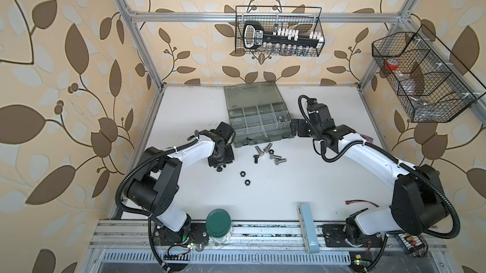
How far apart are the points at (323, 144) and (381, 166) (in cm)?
16.3
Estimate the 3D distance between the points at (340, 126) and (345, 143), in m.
0.070
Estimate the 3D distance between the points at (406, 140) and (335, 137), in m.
0.556
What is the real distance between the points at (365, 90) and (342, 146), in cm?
80.8
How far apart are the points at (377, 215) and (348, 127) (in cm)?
23.9
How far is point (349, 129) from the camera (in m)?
0.630
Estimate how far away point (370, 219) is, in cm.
59.2
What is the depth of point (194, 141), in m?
0.588
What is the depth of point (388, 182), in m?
0.483
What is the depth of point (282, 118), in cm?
106.0
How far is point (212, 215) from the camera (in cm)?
70.0
